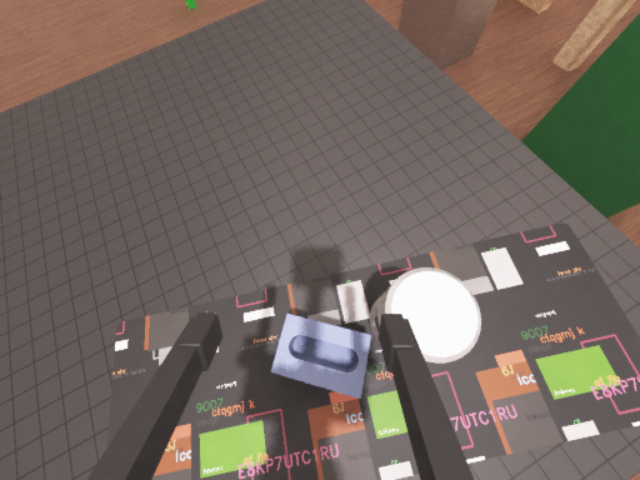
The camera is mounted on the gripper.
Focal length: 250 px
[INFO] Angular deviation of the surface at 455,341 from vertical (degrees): 90°
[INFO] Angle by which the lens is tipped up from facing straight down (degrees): 21°
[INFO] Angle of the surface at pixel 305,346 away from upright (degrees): 90°
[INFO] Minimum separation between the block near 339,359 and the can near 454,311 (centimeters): 0.7 cm
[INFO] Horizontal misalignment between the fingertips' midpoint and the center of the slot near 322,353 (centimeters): 2.0 cm
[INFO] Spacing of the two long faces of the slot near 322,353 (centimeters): 2.1 cm
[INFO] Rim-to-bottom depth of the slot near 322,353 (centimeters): 2.4 cm
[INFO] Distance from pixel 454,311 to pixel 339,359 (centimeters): 13.3 cm
